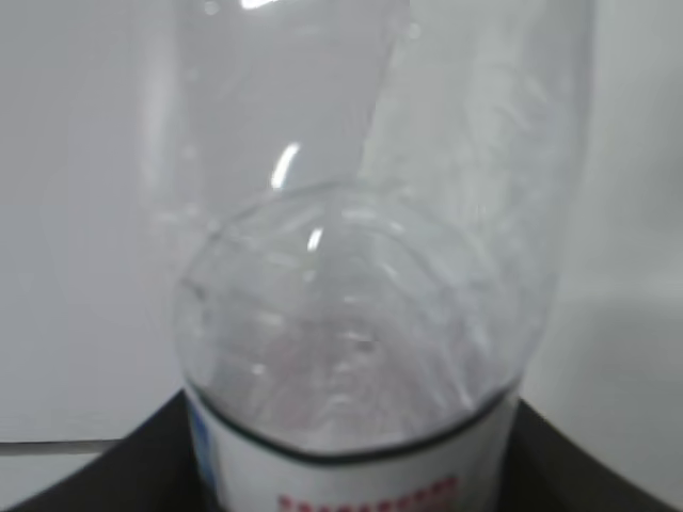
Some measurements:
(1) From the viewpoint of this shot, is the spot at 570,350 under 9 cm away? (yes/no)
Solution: no
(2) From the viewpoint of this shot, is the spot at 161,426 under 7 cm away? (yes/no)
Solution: no
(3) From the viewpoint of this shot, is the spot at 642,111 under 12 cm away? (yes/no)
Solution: no
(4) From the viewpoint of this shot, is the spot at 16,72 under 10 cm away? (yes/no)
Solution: no
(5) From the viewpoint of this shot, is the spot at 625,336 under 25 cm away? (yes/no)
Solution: yes
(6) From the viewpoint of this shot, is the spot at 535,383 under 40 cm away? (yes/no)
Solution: yes
